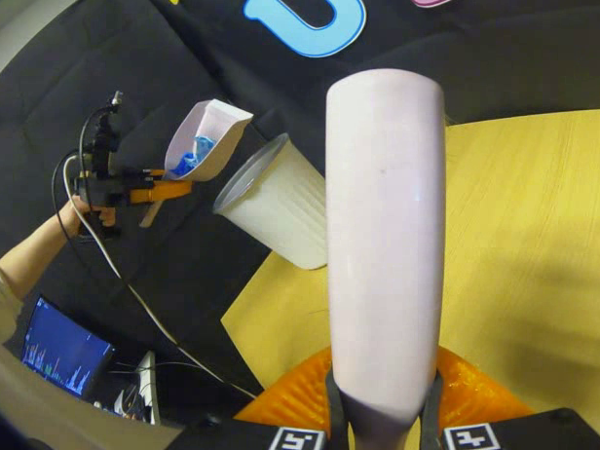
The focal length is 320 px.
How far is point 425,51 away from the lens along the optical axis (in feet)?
1.647

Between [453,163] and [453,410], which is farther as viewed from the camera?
[453,163]

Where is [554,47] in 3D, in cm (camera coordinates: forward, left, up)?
(29.3, -38.4, 33.2)

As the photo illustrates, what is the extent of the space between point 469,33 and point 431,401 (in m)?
0.609

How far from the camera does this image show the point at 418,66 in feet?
1.805

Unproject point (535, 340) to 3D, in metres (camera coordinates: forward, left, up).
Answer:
(0.231, -0.230, -0.140)

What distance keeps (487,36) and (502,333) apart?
0.538 metres

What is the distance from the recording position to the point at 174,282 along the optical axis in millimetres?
1232

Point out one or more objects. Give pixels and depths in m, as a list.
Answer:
- pale grey small broom [386,247]: 0.081 m

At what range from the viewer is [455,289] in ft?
1.183

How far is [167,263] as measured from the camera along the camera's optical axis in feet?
3.923

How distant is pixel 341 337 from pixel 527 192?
41.7 centimetres

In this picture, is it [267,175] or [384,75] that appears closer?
[384,75]

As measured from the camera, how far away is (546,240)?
0.946 feet

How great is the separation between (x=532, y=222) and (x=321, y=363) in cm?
36.4

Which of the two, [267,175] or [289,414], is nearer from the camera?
[289,414]

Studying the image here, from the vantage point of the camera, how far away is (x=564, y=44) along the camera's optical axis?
0.273 m

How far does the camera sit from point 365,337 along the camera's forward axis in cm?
8.5
